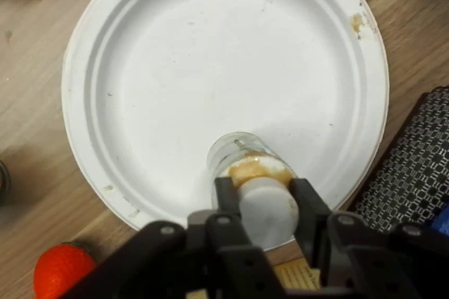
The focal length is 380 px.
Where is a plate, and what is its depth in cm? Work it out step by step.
Pixel: (223, 47)
Edge pixels: (62, 94), (387, 94)
Apparent span = 387 - 62 = 325 px
Actual span ≈ 21.6 cm
Distance from the camera = focal length * actual span / apparent span = 380 * 21.6 / 325 = 25.3 cm
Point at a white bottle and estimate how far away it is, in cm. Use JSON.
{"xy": [244, 161], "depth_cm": 17.4}
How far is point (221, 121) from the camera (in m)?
0.28
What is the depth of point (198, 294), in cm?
28.8
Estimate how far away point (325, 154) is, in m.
0.27
